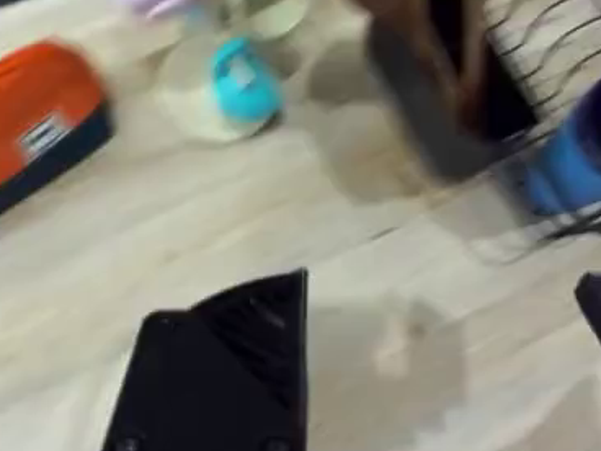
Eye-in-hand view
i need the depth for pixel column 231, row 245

Close to 49.0 cm.

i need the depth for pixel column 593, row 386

Close to 48.0 cm.

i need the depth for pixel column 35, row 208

Close to 48.6 cm.

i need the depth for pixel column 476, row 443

Close to 45.8 cm.

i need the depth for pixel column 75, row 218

Close to 48.7 cm.

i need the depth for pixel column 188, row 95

Close to 52.0 cm.

